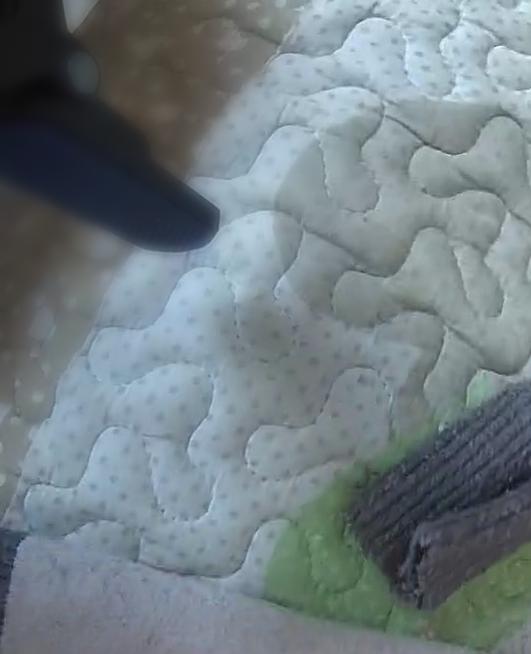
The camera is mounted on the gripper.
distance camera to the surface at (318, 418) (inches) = 6
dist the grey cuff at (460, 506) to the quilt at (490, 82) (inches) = 5
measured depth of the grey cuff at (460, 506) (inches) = 5
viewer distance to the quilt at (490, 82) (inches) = 6
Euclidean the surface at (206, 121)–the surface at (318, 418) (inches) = 3
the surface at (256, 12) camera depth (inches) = 6
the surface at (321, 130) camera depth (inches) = 6
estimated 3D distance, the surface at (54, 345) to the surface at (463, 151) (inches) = 5
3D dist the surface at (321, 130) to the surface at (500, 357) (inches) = 3
